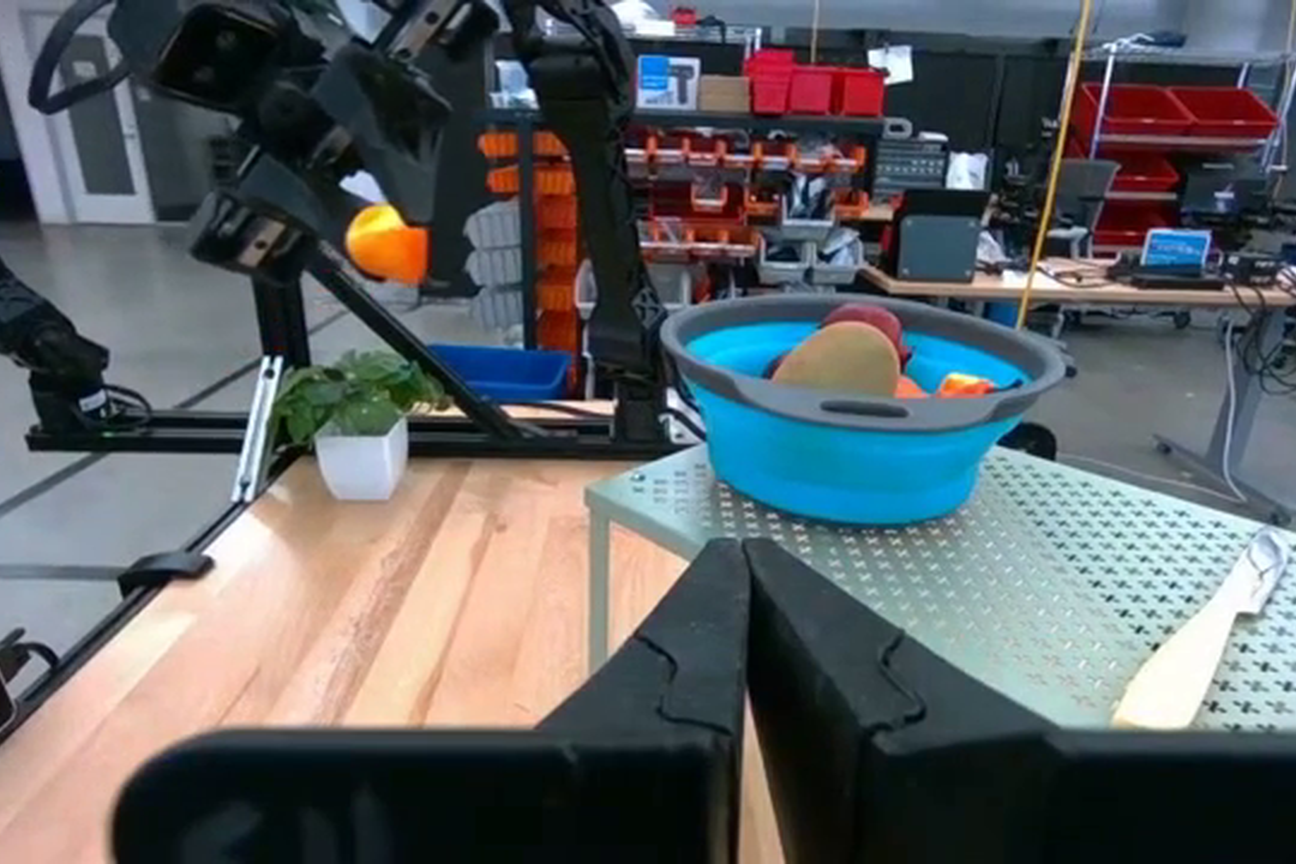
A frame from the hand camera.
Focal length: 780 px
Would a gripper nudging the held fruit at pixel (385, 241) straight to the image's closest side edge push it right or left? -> left
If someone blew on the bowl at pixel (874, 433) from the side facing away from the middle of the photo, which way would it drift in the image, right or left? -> left
